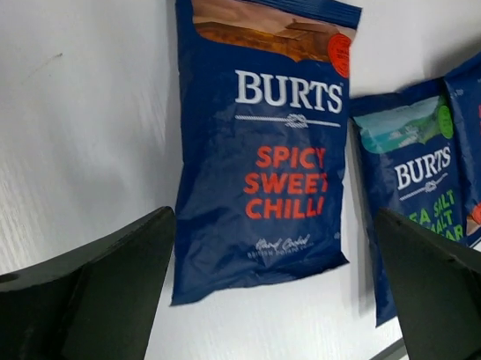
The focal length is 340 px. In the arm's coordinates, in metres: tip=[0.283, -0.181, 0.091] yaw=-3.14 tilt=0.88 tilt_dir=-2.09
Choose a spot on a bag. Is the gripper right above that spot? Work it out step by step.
Bag: pixel (263, 47)
Where the gripper would land: (225, 195)
Error right in the image ≈ 0.023 m
Error up in the image ≈ 0.086 m
Image right, in the arm's axes = (cos(yaw), sin(yaw)) = (cos(-3.14), sin(-3.14)) = (-1.000, -0.002)
Image up, in the arm's axes = (-sin(yaw), cos(yaw)) = (0.002, -1.000)
Move = error right × image right + error up × image up = 0.023 × (-1.000, -0.002) + 0.086 × (0.002, -1.000) = (-0.023, -0.086) m
Target = tip + move = (0.283, -0.181) + (-0.023, -0.086) = (0.260, -0.267) m
Length of the move = √((-0.023)² + (-0.086)²) = 0.089 m
Lined up (within 0.02 m)? 0.089 ≥ 0.02, so no
